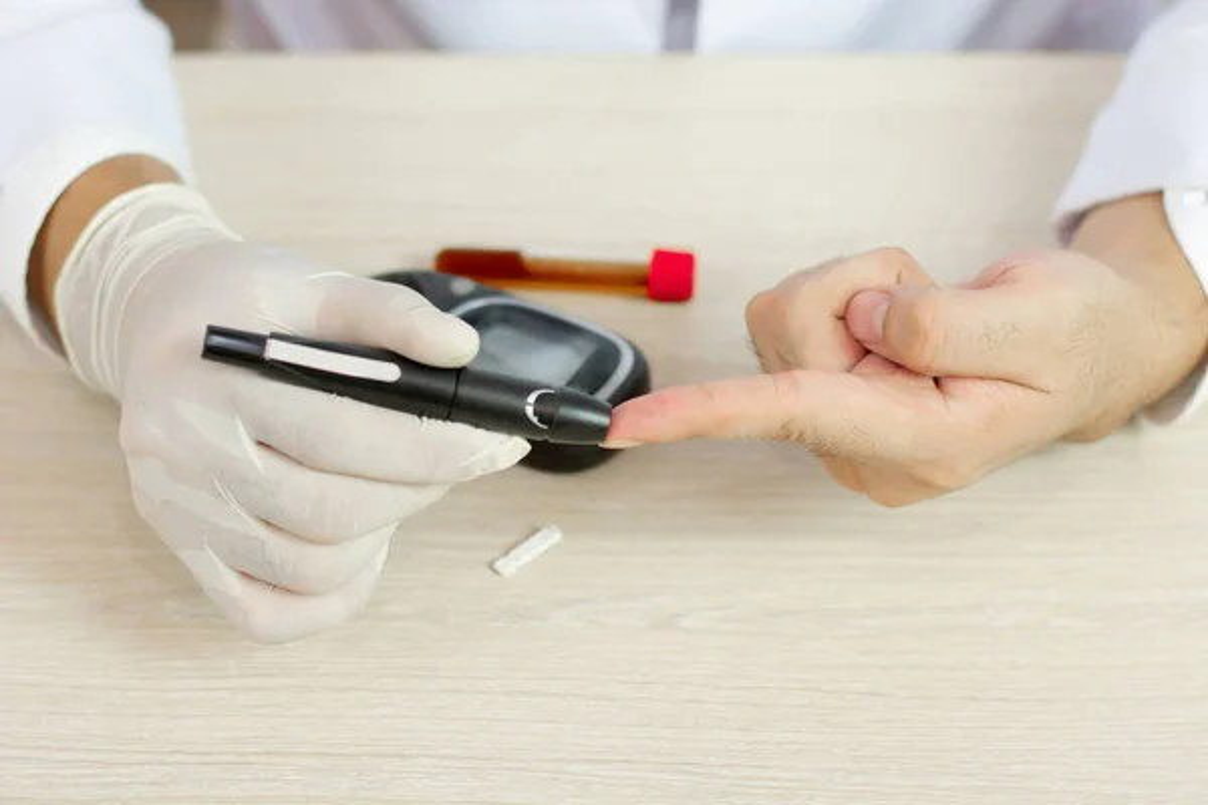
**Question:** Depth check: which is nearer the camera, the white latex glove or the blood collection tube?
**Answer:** The white latex glove

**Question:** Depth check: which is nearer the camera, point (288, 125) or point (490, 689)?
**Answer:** Point (490, 689)

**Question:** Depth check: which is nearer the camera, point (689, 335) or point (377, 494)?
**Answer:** Point (377, 494)

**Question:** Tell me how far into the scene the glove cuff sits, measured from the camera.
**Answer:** 55.6 centimeters

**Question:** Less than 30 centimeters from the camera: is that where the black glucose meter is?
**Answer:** No

